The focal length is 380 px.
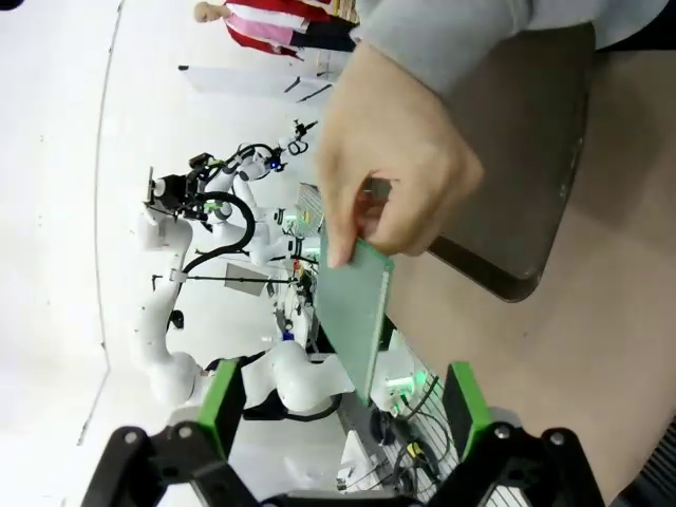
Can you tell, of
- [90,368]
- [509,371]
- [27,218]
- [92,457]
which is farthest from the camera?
[90,368]

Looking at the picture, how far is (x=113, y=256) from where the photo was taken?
2826mm

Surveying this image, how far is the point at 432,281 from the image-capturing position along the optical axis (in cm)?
75.4

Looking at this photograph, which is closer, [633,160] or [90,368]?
[633,160]

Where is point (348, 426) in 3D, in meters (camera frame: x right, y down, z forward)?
(0.092, 1.491, 3.243)

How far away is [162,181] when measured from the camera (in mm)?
761

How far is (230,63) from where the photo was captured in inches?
100.76

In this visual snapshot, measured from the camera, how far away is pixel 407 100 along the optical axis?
0.638 ft

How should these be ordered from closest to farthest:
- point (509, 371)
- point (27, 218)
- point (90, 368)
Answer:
point (509, 371), point (27, 218), point (90, 368)

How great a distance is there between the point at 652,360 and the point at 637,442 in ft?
0.306

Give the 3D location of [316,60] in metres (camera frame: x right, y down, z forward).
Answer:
(-0.171, -1.592, 2.713)

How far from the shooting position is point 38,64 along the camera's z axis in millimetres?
2069

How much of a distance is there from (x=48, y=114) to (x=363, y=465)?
10.643 feet

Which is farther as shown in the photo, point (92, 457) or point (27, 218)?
point (27, 218)

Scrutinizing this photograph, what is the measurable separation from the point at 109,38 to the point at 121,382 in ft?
9.793

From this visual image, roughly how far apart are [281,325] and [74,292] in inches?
77.15

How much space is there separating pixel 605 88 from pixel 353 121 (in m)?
0.390

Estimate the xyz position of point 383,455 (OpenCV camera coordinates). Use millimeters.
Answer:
(155, 651, 1160)

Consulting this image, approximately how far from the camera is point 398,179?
20.2 cm

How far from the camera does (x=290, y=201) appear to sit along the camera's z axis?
3.044 meters

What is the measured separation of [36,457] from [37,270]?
162.4cm

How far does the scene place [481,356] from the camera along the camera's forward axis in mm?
589
